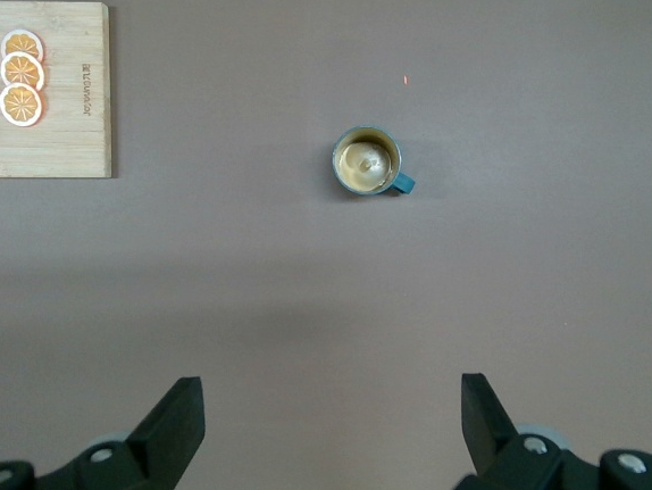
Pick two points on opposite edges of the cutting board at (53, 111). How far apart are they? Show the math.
Actual size ≈ 23.6 cm
Edges: (53, 2), (53, 176)
Size in pixels = 176 - 2 = 174 px
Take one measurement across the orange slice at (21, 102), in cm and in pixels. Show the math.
Actual size ≈ 5.7 cm
Edges: (21, 83), (21, 125)
Size in pixels = 125 - 83 = 42 px
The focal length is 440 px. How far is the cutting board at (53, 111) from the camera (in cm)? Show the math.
Depth = focal length * actual size / size in pixels = 440 * 23.6 / 174 = 59.7 cm
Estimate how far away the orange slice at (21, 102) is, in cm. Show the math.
Depth = focal length * actual size / size in pixels = 440 * 5.7 / 42 = 59.7 cm
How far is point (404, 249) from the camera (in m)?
0.62
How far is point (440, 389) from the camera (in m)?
0.62
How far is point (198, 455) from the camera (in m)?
0.63
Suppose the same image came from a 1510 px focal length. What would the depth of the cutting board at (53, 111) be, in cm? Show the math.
Depth = focal length * actual size / size in pixels = 1510 * 23.6 / 174 = 204.8 cm
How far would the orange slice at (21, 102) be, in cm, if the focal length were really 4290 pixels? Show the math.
Depth = focal length * actual size / size in pixels = 4290 * 5.7 / 42 = 582.2 cm
